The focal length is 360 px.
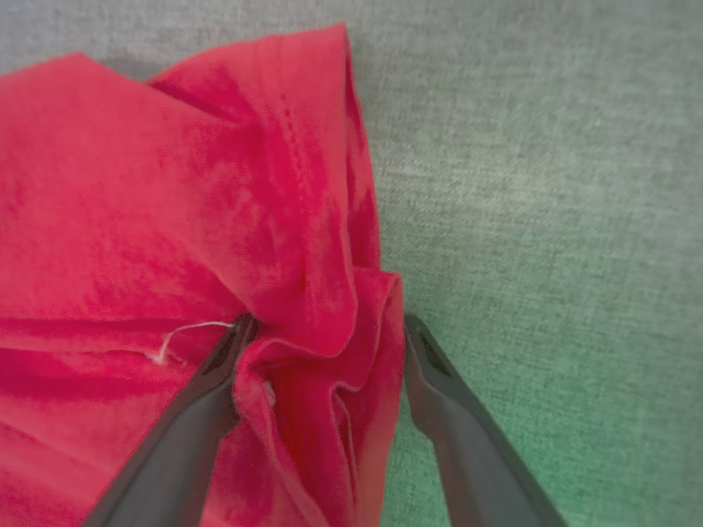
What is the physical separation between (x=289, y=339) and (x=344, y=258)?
0.02m

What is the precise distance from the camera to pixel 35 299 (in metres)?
0.09

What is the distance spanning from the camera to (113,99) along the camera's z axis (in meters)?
0.08

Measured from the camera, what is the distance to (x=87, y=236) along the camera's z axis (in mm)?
88

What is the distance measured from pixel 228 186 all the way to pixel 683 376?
111 mm

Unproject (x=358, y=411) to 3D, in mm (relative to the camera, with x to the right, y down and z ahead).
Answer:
(2, 37, 90)

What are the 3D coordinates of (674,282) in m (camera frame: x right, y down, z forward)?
(0.069, 0.004, 0.081)

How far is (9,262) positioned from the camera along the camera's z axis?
0.296 feet

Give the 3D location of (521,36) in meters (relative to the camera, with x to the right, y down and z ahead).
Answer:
(0.036, -0.049, 0.079)

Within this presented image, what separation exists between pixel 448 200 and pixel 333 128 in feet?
0.10

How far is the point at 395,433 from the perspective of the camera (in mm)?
94

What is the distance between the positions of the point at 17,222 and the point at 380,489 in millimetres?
121

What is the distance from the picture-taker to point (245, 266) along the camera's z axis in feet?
0.28

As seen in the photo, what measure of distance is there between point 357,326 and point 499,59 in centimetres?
6.6

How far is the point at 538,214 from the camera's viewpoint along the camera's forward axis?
3.24 inches

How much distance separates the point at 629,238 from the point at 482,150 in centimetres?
3.6

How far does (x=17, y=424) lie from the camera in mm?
97

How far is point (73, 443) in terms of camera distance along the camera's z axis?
95 millimetres
